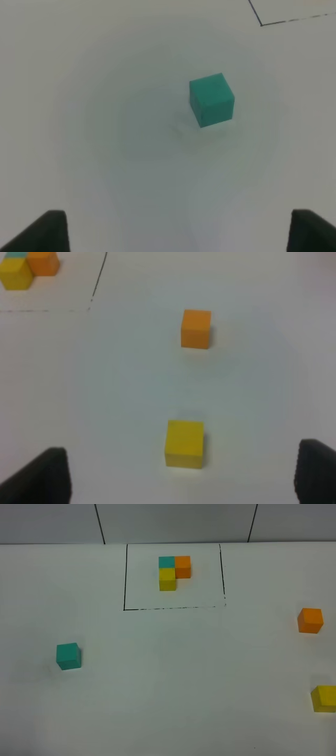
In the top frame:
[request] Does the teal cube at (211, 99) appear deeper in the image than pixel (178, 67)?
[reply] no
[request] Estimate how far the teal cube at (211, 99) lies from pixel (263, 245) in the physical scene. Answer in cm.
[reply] about 15.6 centimetres
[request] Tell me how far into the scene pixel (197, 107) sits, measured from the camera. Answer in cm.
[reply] about 40.8 centimetres
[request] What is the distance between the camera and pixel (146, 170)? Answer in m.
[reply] about 0.387 metres
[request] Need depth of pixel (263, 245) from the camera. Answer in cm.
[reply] about 33.8 centimetres
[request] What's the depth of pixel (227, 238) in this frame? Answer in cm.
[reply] about 34.2 centimetres
